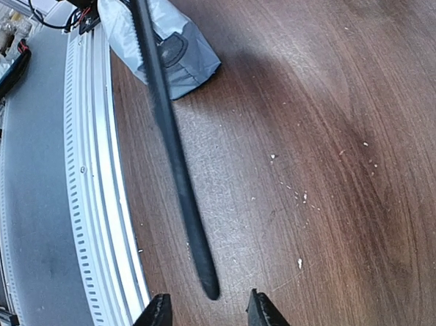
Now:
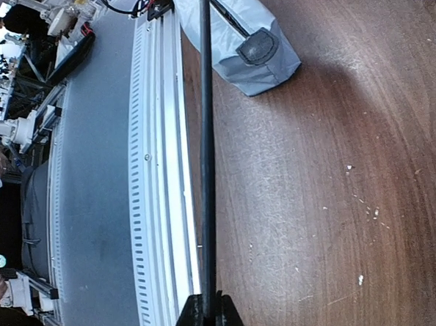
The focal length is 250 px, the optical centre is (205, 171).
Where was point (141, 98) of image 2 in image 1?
[74, 112]
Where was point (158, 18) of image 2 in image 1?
[89, 31]
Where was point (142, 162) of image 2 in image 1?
[78, 175]
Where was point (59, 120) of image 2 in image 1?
[0, 141]
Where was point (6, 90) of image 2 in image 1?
out of view
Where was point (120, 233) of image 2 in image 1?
[65, 248]
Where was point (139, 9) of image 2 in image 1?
[72, 24]
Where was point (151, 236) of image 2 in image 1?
[94, 247]
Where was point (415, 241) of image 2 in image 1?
[349, 218]
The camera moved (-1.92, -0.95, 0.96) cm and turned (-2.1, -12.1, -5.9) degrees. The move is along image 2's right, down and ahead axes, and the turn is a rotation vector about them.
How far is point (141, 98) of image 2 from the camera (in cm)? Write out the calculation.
In image 1: (74, 112)
Lens distortion: too large to triangulate
Depth by eye ≈ 41.0 cm
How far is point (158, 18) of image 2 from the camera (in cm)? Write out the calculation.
In image 1: (89, 31)
Lens distortion: too large to triangulate
Depth by eye ≈ 43.5 cm
